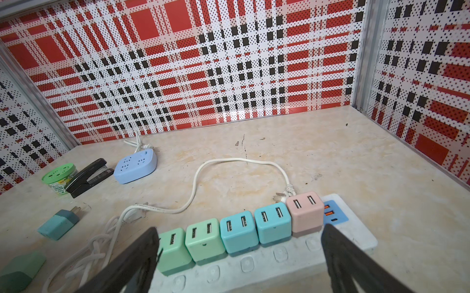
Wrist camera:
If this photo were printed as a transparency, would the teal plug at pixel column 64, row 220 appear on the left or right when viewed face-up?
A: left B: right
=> A
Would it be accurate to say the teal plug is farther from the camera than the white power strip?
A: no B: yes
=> B
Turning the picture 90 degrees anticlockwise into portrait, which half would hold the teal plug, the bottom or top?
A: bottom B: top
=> A
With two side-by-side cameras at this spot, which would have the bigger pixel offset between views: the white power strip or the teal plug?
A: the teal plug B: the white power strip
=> B
